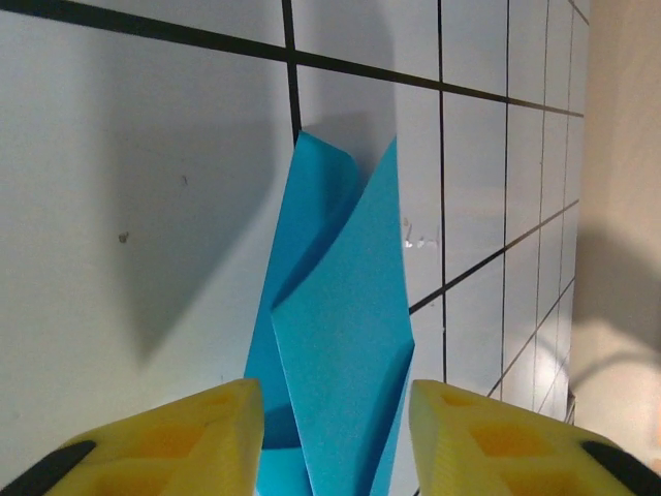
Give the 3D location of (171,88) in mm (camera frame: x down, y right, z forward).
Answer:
(-36, -35, 91)

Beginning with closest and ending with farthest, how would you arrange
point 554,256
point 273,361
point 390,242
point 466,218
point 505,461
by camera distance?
point 505,461, point 273,361, point 390,242, point 466,218, point 554,256

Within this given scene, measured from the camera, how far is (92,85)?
0.258ft

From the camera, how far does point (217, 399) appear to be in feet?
0.265

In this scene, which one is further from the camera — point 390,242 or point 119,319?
point 390,242

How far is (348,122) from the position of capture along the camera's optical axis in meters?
0.140

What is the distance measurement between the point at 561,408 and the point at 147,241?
0.612 metres

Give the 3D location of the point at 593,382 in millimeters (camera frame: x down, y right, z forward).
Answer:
(196, 392, 598)

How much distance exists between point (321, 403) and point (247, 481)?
0.047 m

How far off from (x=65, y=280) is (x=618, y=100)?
2.079 feet

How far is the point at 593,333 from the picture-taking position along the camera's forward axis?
584 mm

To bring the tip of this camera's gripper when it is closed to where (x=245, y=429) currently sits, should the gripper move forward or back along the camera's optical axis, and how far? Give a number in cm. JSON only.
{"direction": "back", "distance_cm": 1.7}

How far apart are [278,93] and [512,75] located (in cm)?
22.2

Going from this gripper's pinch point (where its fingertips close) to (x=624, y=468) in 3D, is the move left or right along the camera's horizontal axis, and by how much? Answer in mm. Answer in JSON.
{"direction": "right", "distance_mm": 41}

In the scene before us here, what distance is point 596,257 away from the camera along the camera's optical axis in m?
0.563

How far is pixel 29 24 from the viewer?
70 mm

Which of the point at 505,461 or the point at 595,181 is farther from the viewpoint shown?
the point at 595,181

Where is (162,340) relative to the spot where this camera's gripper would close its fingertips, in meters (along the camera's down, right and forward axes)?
(-0.013, -0.040, 0.001)

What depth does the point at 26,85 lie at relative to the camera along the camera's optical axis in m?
0.071

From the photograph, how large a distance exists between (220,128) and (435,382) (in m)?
0.079

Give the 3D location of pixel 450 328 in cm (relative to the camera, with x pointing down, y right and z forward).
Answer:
(4.3, 6.7, 22.5)

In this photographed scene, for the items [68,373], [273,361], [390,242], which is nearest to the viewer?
[68,373]

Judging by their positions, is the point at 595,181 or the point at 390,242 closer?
the point at 390,242

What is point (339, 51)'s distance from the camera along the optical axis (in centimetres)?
13.4

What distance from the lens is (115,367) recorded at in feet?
0.284

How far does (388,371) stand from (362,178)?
2.94 inches

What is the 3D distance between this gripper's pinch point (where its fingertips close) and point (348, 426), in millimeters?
48
